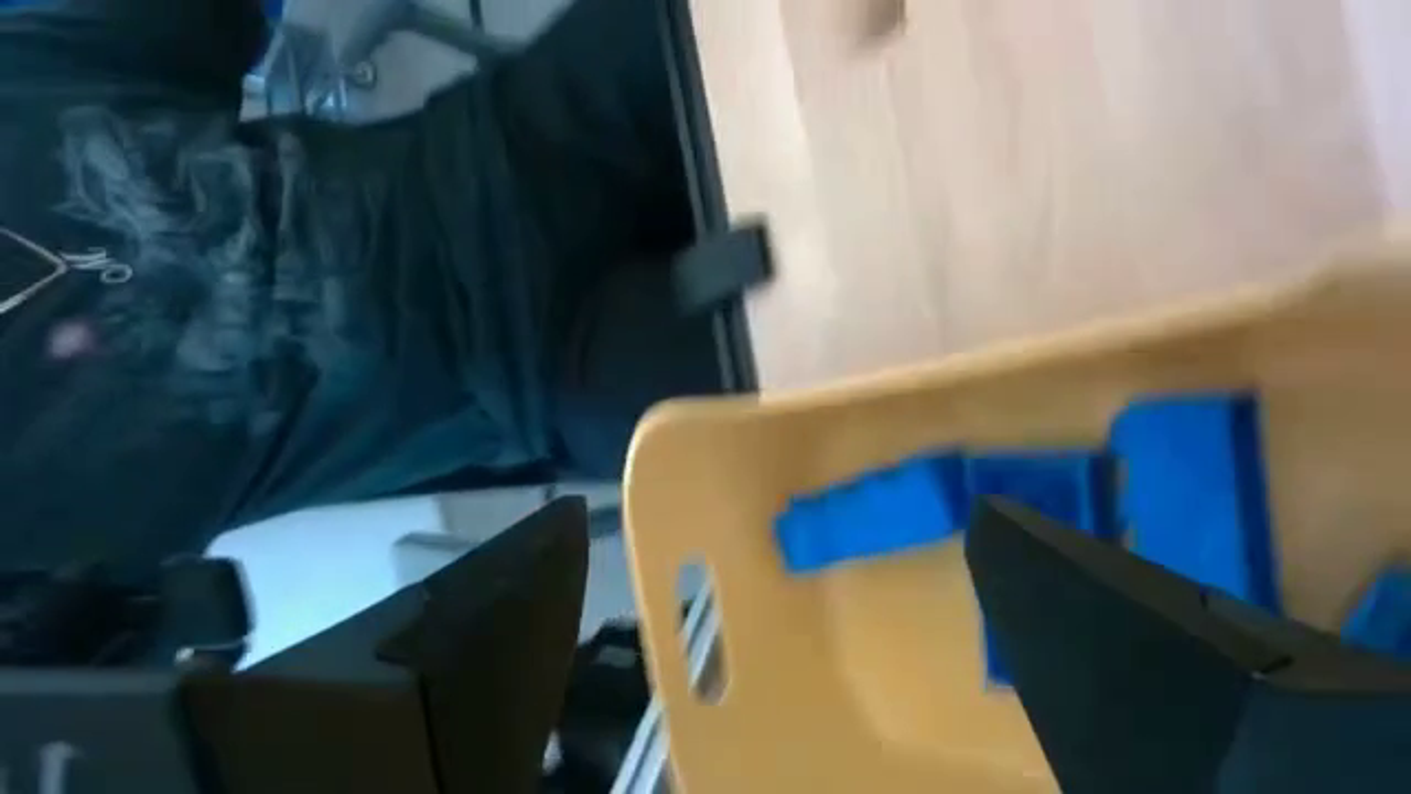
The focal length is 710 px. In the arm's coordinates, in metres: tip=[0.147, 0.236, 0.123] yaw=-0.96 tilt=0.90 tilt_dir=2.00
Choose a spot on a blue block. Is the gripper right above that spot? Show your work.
Blue block: at (1187, 444)
Where the gripper would land: (1109, 412)
Error right in the image ≈ 0.024 m
Error up in the image ≈ 0.000 m
Image right, in the arm's axes = (cos(yaw), sin(yaw)) = (cos(-0.96), sin(-0.96)) = (0.574, -0.819)
Image up, in the arm's axes = (-sin(yaw), cos(yaw)) = (0.819, 0.574)
Move = error right × image right + error up × image up = 0.024 × (0.574, -0.819) + 0.000 × (0.819, 0.574) = (0.014, -0.020) m
Goal = tip + move = (0.147, 0.236) + (0.014, -0.020) = (0.161, 0.216) m
Distance to move = √(0.014² + (-0.020)²) = 0.024 m
Lined up (within 0.02 m)? 0.024 ≥ 0.02, so no
